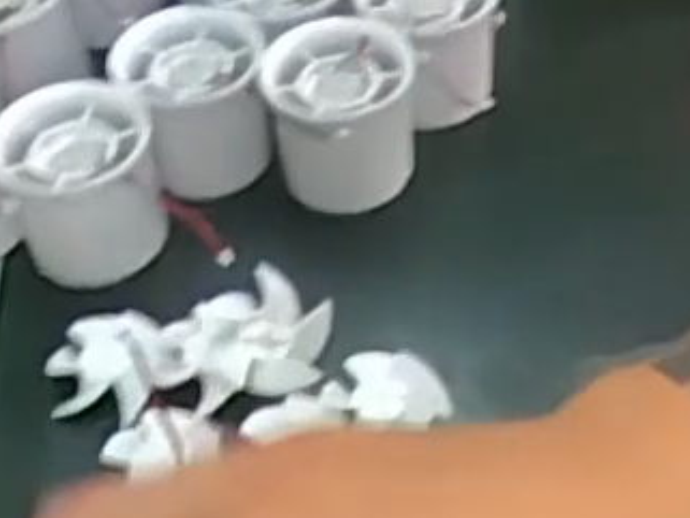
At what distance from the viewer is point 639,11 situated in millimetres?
584

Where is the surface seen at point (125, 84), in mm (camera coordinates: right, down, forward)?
(-80, -64, 472)

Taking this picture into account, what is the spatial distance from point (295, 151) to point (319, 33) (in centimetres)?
4.6

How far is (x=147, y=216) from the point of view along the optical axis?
466mm

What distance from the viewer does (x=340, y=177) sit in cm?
49.9

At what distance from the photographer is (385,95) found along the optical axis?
1.543 feet

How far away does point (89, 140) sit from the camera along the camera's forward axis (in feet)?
1.523

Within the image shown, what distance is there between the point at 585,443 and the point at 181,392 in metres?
0.186

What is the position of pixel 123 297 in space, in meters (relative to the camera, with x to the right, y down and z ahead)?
(-0.083, 0.015, 0.482)

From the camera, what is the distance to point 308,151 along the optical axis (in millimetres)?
487

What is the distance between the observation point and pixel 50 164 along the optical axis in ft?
1.497

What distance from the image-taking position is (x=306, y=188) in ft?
1.645

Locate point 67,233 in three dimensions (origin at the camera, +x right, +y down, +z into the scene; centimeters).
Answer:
(-10.1, -0.9, 47.2)

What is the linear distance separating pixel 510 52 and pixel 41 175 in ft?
0.757

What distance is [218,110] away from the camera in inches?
18.57
